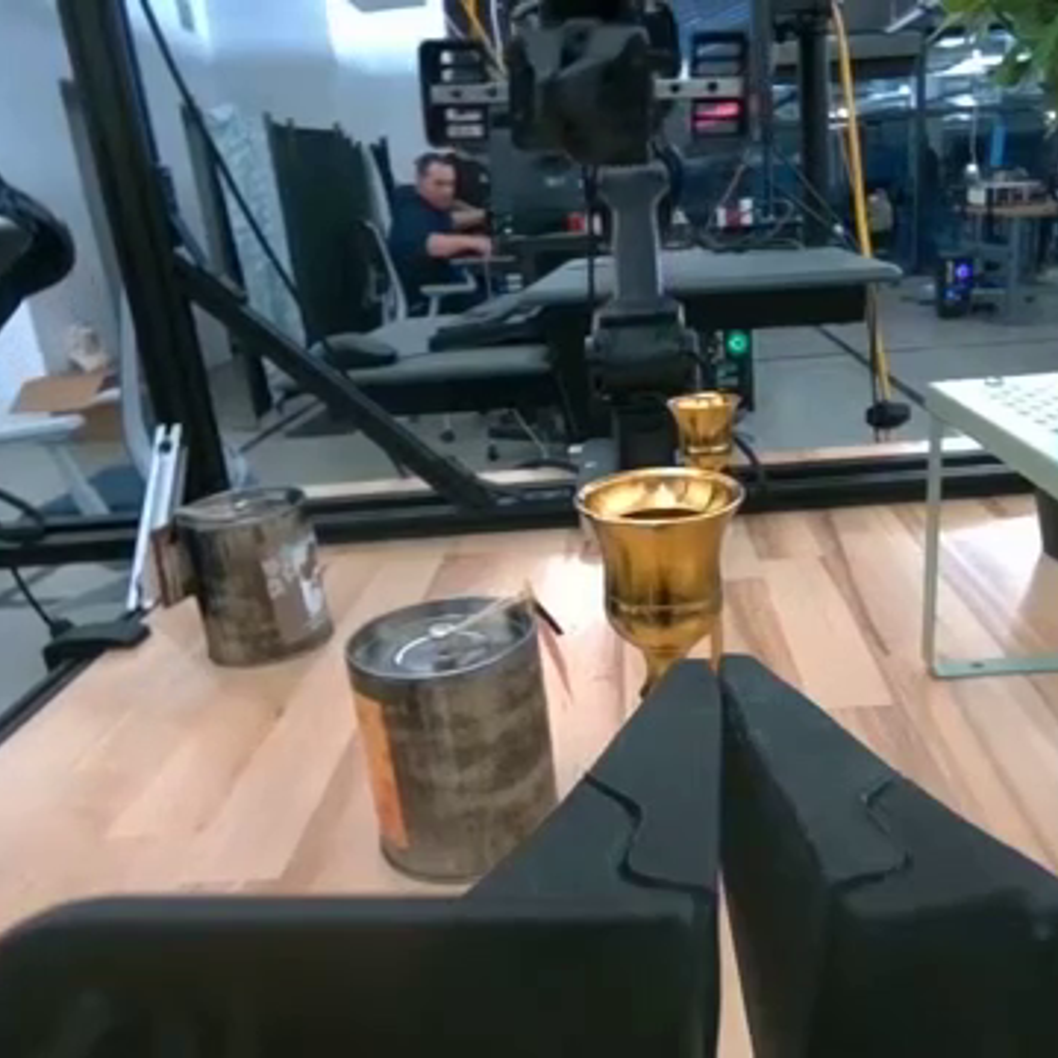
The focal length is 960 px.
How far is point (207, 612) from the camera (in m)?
0.564
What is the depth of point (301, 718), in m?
0.505
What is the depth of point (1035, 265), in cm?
524.3
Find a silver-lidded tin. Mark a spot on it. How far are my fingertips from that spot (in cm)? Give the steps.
Where the fingertips would meet: at (719, 698), depth: about 10.9 cm
Silver-lidded tin: at (445, 656), depth: about 35.1 cm
Forward = object depth - fingertip depth = 35.1 - 10.9 = 24.2 cm
Right of the fingertips: about -7.7 cm
Down from the fingertips: about 2.6 cm
Total distance = sqrt(forward^2 + right^2 + down^2) = sqrt(24.2^2 + (-7.7)^2 + 2.6^2) = 25.5 cm
